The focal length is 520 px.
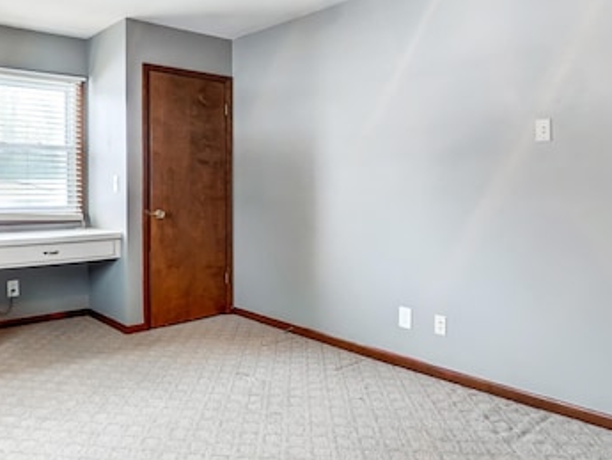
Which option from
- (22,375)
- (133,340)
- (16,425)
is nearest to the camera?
(16,425)

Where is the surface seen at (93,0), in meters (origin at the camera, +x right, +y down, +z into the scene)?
(-1.41, -1.52, 3.20)

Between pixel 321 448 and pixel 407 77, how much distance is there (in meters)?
2.08

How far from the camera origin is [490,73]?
2821 mm

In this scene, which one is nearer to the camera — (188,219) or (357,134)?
(357,134)

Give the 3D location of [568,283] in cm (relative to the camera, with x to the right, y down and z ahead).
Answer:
(122, 24, 266)

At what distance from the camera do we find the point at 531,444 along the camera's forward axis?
7.99 ft

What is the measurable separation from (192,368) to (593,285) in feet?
7.06

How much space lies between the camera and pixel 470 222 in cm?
296

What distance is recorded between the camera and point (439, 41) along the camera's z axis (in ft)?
9.83

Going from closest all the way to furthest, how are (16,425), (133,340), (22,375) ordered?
(16,425) < (22,375) < (133,340)

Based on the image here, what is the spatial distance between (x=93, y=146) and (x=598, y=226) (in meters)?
3.52

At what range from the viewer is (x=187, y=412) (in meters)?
2.59

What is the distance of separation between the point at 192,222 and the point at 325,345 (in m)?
1.41

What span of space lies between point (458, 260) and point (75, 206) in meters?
2.98

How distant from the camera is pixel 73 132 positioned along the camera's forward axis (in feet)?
13.5

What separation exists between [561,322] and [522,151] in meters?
0.84

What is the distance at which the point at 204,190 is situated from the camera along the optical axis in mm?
4202

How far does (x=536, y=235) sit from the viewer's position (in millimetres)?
2735

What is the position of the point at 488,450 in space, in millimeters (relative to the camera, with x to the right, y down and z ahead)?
(738, 896, 2375)

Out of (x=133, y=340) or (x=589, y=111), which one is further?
(x=133, y=340)

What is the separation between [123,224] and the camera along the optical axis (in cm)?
380

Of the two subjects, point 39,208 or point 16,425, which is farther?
point 39,208
